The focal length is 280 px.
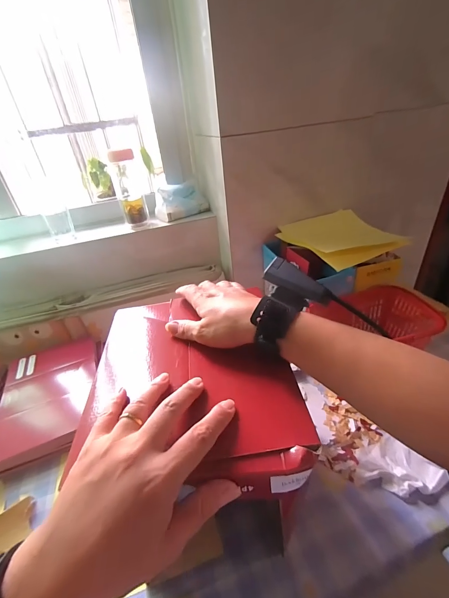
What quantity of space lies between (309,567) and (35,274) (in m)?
1.02

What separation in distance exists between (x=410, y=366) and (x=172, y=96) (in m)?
0.80

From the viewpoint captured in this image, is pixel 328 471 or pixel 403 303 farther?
pixel 403 303

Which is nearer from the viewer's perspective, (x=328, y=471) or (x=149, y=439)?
(x=149, y=439)

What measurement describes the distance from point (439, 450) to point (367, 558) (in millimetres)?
226

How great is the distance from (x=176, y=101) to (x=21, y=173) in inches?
22.18

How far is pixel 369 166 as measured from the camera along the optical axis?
3.847 feet

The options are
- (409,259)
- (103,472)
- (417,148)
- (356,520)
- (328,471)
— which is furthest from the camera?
(409,259)

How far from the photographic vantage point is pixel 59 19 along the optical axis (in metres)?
0.80

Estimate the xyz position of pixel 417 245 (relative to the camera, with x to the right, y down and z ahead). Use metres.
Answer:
(0.771, -0.212, 1.122)

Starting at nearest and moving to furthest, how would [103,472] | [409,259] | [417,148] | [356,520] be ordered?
1. [103,472]
2. [356,520]
3. [417,148]
4. [409,259]

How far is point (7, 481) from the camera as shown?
0.46 meters

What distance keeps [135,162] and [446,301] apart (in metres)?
1.60

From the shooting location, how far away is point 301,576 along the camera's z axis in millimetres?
330

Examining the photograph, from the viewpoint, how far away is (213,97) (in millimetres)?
553

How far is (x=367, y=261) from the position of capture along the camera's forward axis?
583 mm

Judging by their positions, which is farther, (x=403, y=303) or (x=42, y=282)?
(x=42, y=282)

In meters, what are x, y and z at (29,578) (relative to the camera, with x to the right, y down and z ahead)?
(-0.103, 0.148, 0.149)

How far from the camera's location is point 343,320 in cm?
63.5

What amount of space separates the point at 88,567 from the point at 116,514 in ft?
0.09

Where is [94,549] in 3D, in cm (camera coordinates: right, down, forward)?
(-7.4, 14.2, 15.9)

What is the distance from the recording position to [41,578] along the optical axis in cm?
14.9

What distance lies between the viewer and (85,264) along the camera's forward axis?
3.550 ft
